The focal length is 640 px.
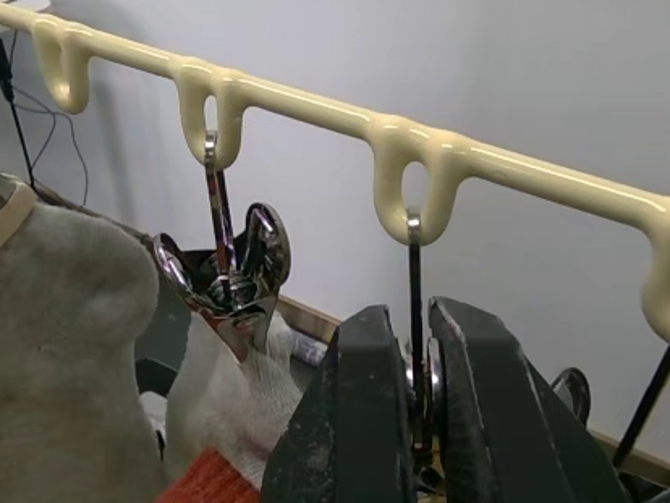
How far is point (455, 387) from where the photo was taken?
0.08 m

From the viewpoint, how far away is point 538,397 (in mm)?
74

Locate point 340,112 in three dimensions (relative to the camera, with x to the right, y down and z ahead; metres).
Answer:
(0.001, -0.031, 0.138)

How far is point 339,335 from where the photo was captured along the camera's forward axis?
87mm

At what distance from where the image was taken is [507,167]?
12.4 centimetres

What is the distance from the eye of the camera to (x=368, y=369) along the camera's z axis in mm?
78

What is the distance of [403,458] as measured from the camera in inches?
2.59

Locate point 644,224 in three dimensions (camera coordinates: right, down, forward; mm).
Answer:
(58, -5, 116)

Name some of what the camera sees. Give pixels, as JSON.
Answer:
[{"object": "bar", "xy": [533, 175]}]

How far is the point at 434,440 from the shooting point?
89 millimetres

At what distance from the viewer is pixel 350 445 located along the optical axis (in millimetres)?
67
